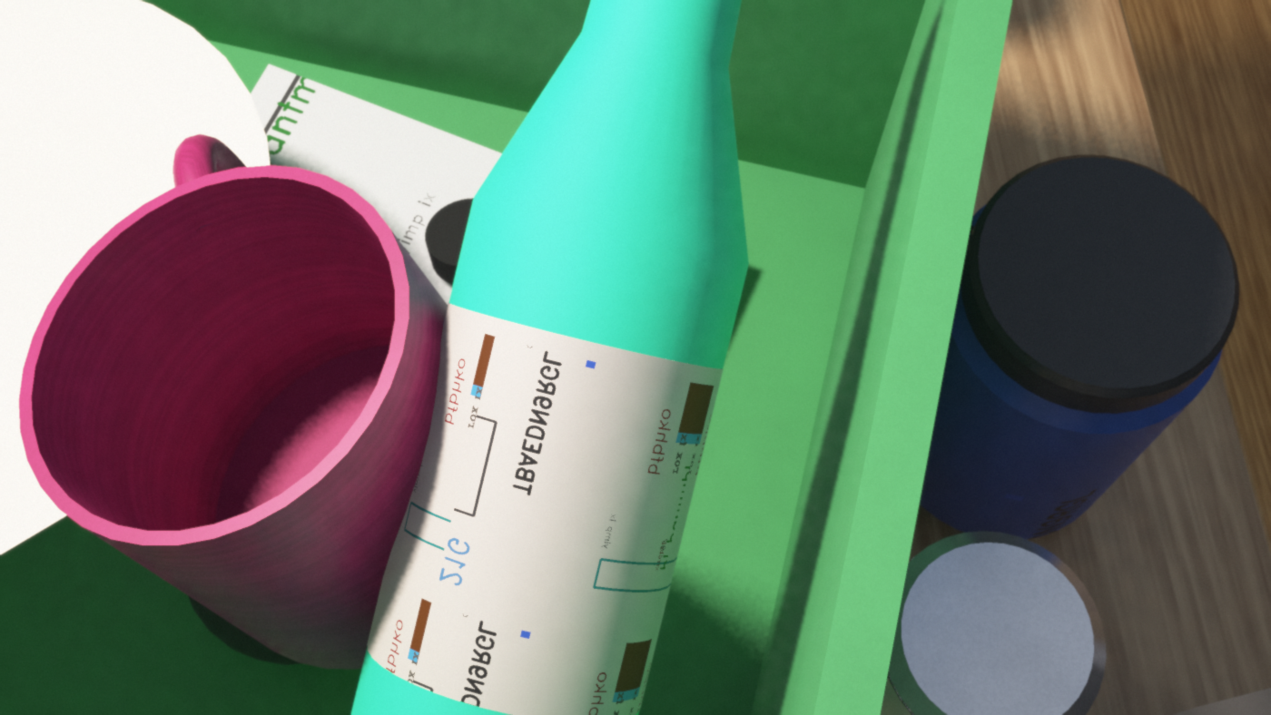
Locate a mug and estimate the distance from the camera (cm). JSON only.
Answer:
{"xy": [242, 396], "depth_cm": 40.1}

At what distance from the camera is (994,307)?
1.339 ft

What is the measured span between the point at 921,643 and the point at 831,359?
0.161 m

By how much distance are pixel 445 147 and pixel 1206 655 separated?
0.990ft

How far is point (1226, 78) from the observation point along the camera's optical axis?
4.551 feet

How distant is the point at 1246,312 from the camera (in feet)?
4.264

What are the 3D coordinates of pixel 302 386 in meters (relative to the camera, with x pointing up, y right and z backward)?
(-0.007, -0.086, -0.409)

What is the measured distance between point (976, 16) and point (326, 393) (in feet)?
0.613

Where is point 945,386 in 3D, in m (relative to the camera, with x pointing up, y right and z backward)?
(-0.008, 0.087, -0.445)

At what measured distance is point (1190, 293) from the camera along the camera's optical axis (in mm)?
411

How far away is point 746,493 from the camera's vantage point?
20.37 inches

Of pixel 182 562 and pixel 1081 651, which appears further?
pixel 1081 651

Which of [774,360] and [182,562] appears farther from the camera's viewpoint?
[774,360]

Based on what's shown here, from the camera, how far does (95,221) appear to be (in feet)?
1.437

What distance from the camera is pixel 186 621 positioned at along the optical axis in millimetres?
497

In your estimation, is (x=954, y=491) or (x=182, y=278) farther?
(x=954, y=491)

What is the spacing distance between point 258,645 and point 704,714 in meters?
0.138

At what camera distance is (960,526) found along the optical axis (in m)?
0.507
